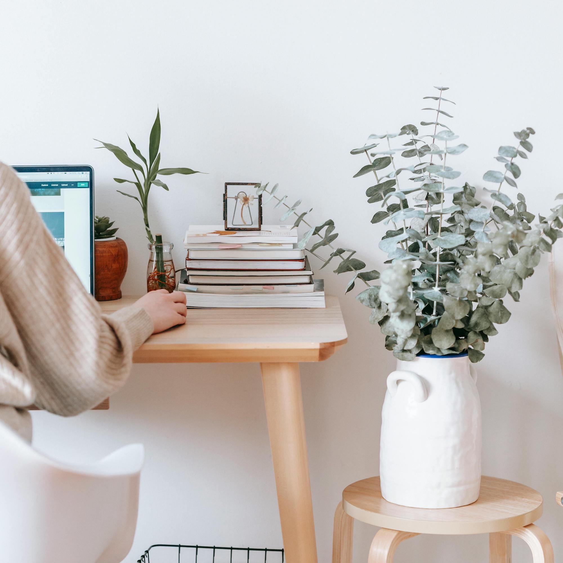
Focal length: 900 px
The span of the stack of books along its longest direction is 0.26m.
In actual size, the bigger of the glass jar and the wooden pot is the wooden pot.
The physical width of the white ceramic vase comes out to 0.16m.
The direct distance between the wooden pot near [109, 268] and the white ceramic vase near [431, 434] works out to 0.68m.
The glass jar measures 0.05m across.
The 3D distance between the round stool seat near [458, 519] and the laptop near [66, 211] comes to 0.90m.
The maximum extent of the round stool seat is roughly 0.33m.
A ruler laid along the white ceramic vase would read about 0.25m.
